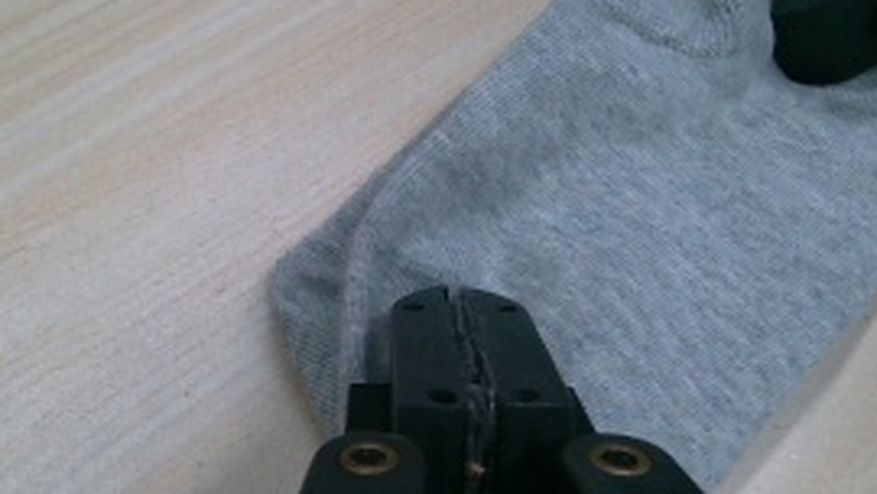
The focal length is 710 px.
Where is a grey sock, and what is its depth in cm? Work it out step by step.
Pixel: (686, 199)
Edge pixels: (478, 84), (778, 404)
Size in pixels = sqrt((778 - 478)**2 + (404 - 84)**2) = 439 px
True size ~ 7.6 cm
Distance from the camera = focal length * true size / size in pixels = 710 * 7.6 / 439 = 12.3 cm
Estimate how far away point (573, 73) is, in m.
0.14
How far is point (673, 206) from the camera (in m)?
0.13
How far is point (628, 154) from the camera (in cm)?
13.8
